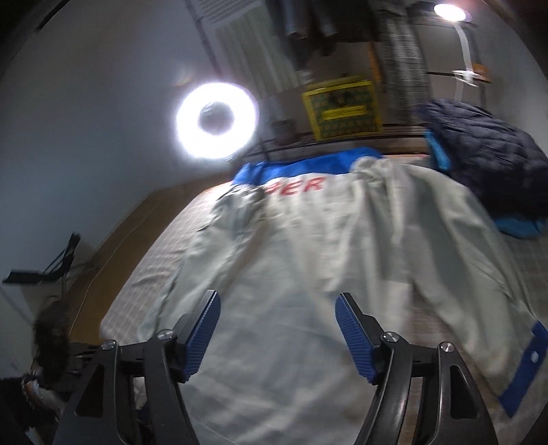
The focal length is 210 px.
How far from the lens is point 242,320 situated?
249 millimetres

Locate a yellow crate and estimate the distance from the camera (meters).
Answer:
(342, 107), 0.829 meters

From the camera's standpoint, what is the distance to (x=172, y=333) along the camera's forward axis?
0.072 meters

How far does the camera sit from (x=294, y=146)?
107.6cm

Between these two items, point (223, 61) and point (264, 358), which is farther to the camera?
point (223, 61)

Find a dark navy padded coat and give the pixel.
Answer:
[486, 164]

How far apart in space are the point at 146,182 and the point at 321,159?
7.932 feet

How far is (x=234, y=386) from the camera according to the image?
175mm

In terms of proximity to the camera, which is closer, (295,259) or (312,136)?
(295,259)

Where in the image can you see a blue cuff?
(524,363)

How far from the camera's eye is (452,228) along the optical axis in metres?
0.212

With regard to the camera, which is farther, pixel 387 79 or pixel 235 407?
pixel 387 79

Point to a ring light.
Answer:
(216, 121)

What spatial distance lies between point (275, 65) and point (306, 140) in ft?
1.491

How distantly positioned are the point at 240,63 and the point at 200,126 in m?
0.549

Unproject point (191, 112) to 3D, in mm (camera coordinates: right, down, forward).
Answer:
(-303, -453, 644)

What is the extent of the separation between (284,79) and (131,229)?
194.9 cm

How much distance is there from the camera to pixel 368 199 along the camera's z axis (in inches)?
12.60

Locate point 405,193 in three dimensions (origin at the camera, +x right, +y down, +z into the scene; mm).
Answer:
(191, -60, 262)

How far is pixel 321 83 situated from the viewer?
0.841 metres

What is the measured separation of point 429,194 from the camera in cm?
26.1
